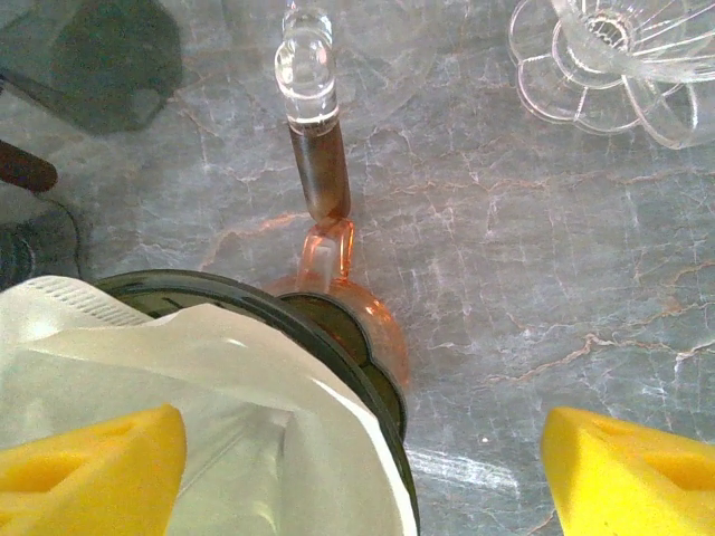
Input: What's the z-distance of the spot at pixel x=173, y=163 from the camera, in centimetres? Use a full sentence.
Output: The spot at pixel x=173, y=163 is at a depth of 26.5 cm.
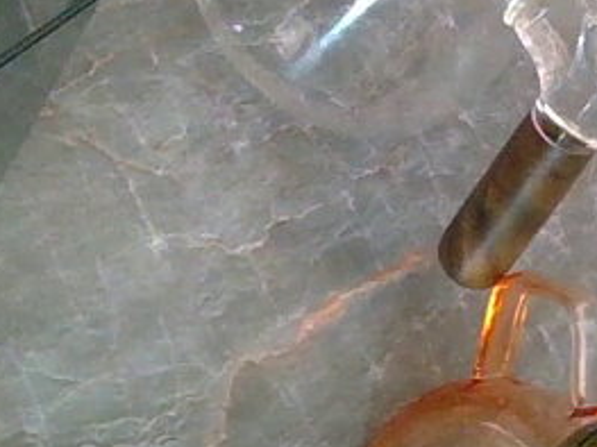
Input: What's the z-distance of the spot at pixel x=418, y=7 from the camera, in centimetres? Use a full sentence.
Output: The spot at pixel x=418, y=7 is at a depth of 31.4 cm.
